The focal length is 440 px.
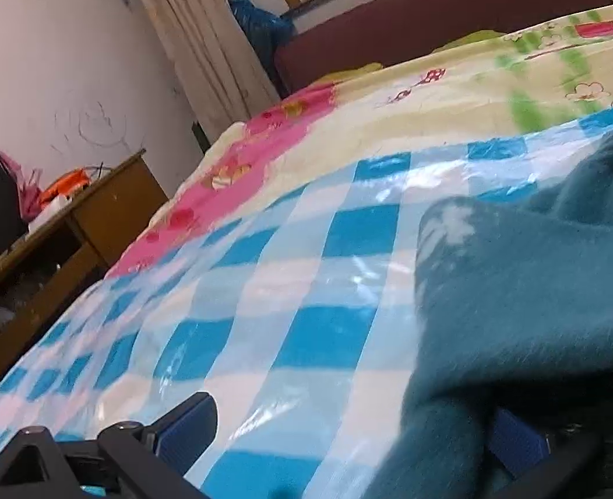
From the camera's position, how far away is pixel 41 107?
1.557 m

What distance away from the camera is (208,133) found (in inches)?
86.89

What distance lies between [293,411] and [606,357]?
0.486ft

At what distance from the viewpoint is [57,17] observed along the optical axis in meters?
1.652

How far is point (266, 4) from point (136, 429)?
7.746ft

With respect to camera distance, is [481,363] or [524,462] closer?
[524,462]

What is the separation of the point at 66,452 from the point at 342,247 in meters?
0.264

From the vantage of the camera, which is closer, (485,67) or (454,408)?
(454,408)

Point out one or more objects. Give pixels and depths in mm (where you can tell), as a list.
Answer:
- blue-and-white checked plastic sheet [286, 302]: 297 mm
- floral bedspread [402, 98]
- teal knitted sweater [606, 290]
- dark red headboard [432, 10]: 1667 mm
- wooden desk [24, 267]: 1072 mm

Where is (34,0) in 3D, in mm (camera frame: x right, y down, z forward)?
(-1332, -1236, 1539)

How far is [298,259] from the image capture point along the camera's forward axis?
0.337 m

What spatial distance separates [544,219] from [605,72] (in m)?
0.319

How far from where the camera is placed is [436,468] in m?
0.129

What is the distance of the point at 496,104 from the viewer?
0.439 meters

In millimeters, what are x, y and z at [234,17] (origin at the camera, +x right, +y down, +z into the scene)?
(-385, -1187, 1981)

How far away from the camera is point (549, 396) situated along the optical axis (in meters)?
0.128

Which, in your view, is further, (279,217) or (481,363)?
(279,217)

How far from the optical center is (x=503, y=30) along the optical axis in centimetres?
154.6
